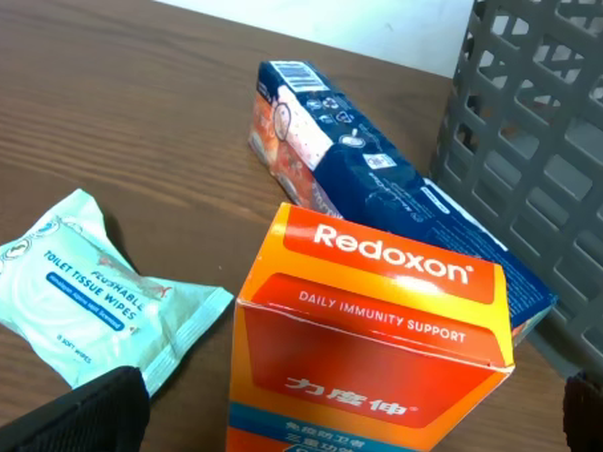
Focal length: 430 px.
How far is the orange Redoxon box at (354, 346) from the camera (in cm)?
10.7
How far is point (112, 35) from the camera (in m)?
0.46
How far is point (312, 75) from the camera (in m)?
0.34
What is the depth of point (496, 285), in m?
0.12
